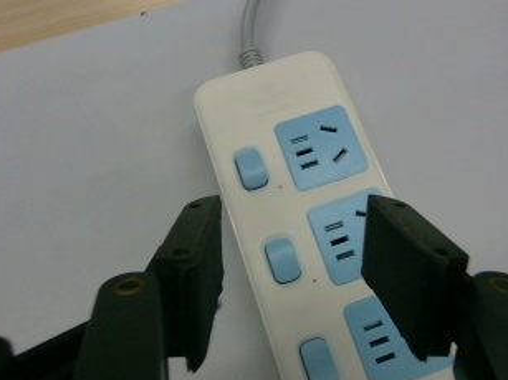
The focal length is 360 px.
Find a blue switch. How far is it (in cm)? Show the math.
Pixel: (250, 167)
Endpoints: (246, 150), (258, 189)
Apparent span = sqrt((258 - 246)**2 + (189 - 150)**2) = 41 px
Real span ~ 1.9 cm
Distance from the camera = focal length * real span / apparent span = 360 * 1.9 / 41 = 16.7 cm
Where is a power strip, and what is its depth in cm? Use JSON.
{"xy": [300, 175], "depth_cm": 15.8}
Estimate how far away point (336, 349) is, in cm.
13.9
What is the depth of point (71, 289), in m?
0.17
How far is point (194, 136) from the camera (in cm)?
19.6
